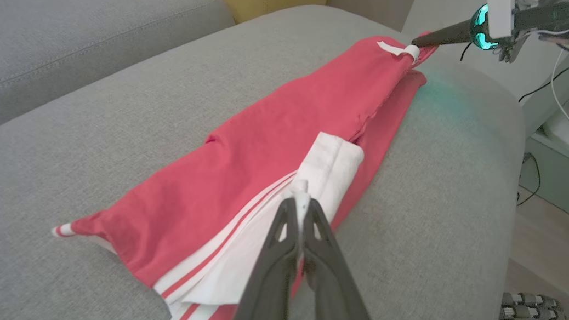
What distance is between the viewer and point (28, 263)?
0.18 meters

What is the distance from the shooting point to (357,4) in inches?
32.78

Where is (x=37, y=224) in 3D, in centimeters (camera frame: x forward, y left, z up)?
(19.5, 18.1, -4.7)

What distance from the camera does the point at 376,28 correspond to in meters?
0.50

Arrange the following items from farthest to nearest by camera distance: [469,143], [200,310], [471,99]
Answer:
[471,99]
[469,143]
[200,310]

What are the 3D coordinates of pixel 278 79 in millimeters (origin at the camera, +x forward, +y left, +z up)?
(339, 6, 98)

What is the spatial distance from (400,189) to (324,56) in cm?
22.6

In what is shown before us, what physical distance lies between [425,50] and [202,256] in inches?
14.65

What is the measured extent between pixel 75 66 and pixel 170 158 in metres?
0.34

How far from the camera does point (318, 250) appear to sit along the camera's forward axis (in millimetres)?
80

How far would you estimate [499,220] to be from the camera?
260 millimetres

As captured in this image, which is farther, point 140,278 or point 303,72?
point 303,72

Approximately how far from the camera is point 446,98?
1.237 feet

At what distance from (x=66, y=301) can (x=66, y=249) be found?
3.7cm

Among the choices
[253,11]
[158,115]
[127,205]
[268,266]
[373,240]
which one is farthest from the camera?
[253,11]

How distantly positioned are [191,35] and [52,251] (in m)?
0.53

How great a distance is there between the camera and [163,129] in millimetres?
267

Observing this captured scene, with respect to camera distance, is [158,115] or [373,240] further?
[158,115]

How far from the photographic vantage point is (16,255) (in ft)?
0.59

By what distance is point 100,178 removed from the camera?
8.85 inches

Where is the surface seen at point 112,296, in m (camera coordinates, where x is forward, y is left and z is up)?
(0.166, 0.110, -0.087)

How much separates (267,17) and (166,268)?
0.45 metres
